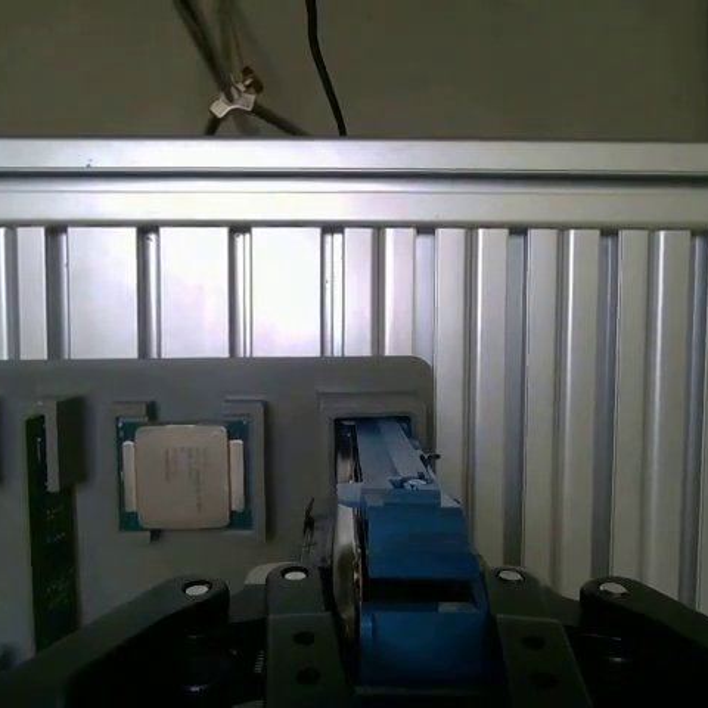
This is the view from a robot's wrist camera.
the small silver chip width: 3.7 cm.
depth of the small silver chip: 22.9 cm.
